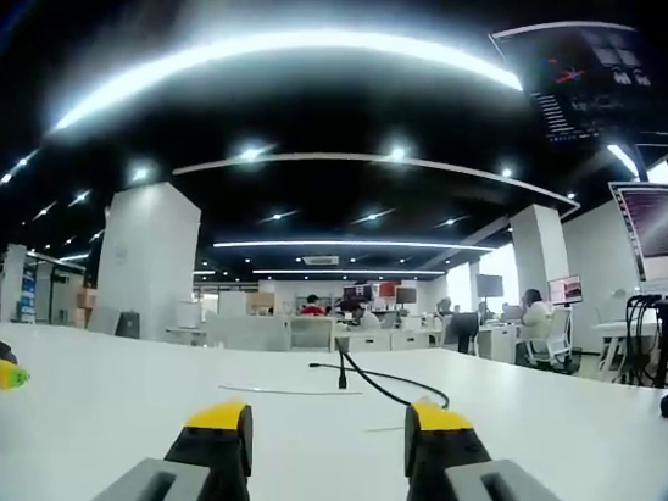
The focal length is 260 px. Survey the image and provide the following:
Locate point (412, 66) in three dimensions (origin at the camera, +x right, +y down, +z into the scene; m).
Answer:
(0.670, -1.595, 1.715)

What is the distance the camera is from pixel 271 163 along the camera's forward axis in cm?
320.8

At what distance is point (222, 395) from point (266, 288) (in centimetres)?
529.1

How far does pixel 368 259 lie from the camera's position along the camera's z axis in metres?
5.591

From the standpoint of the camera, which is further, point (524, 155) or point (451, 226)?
point (451, 226)

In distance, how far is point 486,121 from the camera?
7.167 feet

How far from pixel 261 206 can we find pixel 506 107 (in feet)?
12.703

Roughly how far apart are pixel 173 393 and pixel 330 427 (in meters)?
0.297

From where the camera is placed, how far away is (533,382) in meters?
0.355

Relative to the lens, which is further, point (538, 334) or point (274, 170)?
point (274, 170)

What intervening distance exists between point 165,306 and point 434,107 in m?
3.666

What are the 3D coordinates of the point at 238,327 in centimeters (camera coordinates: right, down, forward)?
(-47.6, 37.4, 117.6)

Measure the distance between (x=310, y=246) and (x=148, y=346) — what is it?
459.1 cm

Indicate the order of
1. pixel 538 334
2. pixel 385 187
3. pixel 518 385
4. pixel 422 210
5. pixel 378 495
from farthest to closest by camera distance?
pixel 422 210, pixel 385 187, pixel 538 334, pixel 518 385, pixel 378 495

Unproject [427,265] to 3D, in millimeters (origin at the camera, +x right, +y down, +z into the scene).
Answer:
(2141, 303, 5653)

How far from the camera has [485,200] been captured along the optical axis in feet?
12.667

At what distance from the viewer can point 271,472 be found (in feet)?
0.542

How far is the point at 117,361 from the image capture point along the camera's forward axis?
18.97 inches

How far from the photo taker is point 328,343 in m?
2.253

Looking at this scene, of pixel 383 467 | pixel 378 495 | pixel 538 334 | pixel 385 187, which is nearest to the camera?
pixel 378 495

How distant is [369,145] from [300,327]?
2.155 metres

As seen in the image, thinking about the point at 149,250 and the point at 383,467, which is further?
the point at 149,250

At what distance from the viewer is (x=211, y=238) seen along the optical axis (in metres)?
5.219
